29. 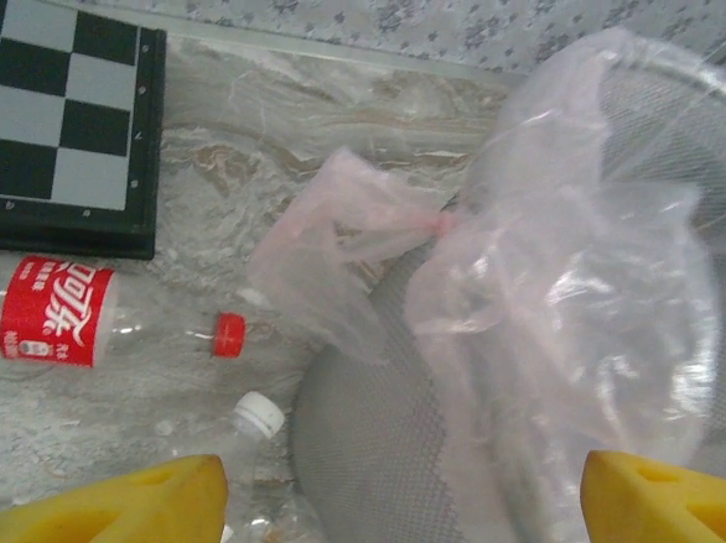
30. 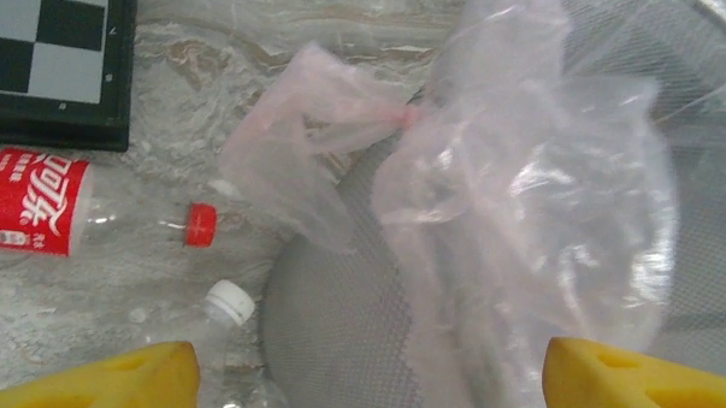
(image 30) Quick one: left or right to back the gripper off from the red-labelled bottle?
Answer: Right.
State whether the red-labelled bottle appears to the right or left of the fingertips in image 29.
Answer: Left.
